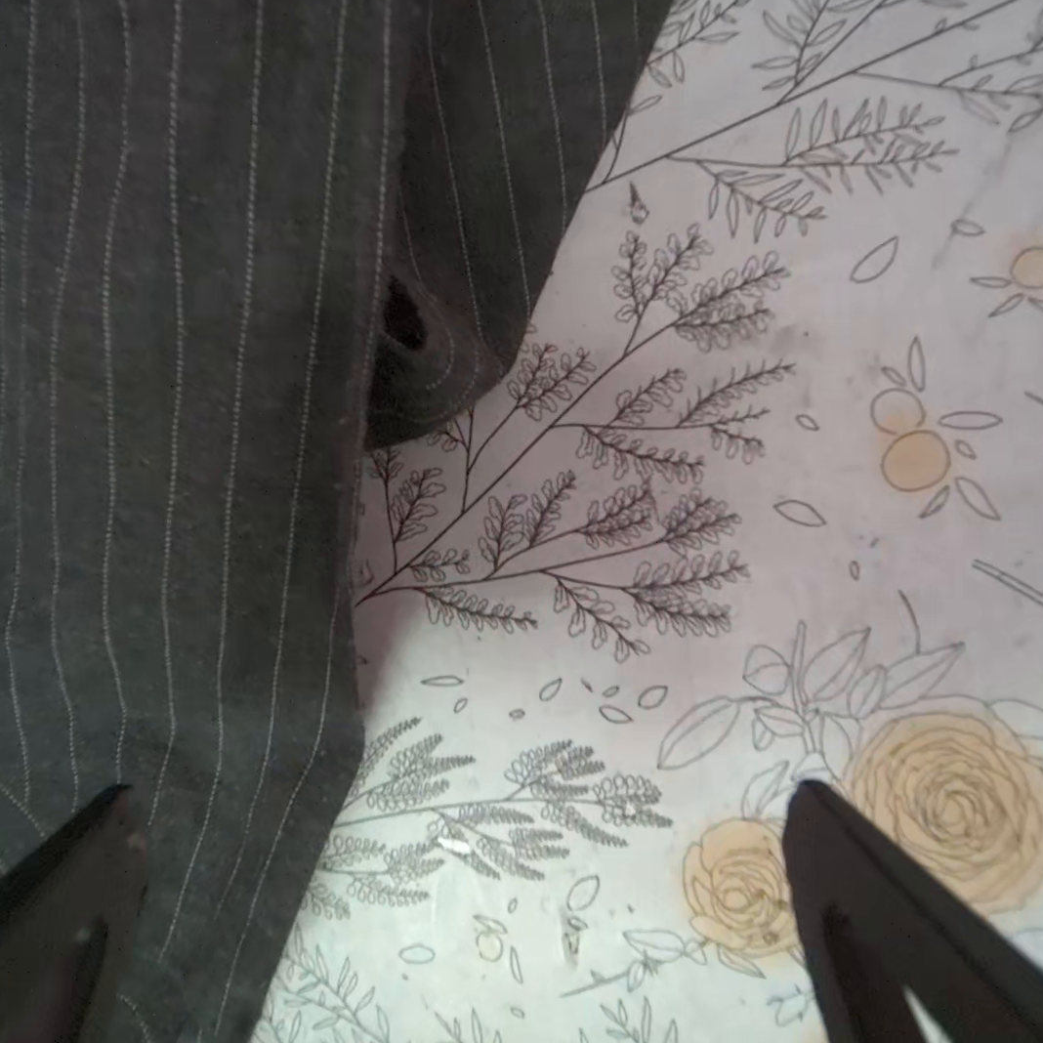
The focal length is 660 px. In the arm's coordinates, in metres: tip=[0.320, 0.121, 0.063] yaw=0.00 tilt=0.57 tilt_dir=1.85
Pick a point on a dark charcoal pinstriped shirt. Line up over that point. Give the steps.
Dark charcoal pinstriped shirt: pixel (23, 186)
Spot straight below the gripper: (501, 713)
Error right in the picture ~ -0.076 m
Error up in the picture ~ 0.095 m
Picture right, in the arm's axes = (cos(yaw), sin(yaw)) = (cos(0.00), sin(0.00)) = (1.000, 0.000)
Picture up, in the arm's axes = (-sin(yaw), cos(yaw)) = (0.000, 1.000)
Move = error right * picture right + error up * picture up = -0.076 * (1.000, 0.000) + 0.095 * (0.000, 1.000) = (-0.076, 0.095) m
Goal = tip + move = (0.320, 0.121) + (-0.076, 0.095) = (0.244, 0.216) m
Distance to move = sqrt((-0.076)**2 + 0.095**2) = 0.122 m
Lined up to begin with (within 0.02 m)? 0.122 >= 0.02, so no
